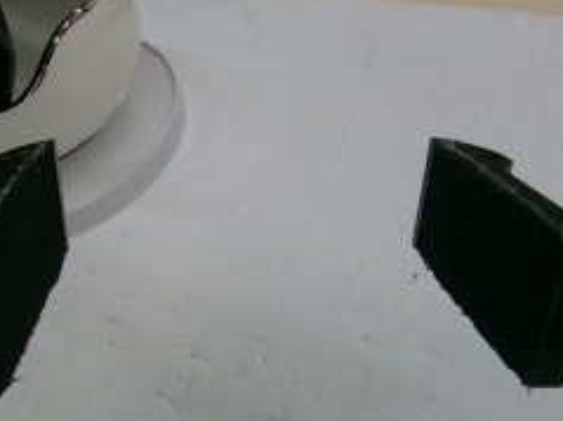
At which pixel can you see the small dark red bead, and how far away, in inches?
This photo doesn't show any small dark red bead.
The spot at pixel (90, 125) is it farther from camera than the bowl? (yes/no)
Yes
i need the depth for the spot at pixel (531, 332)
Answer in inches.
3.4 inches
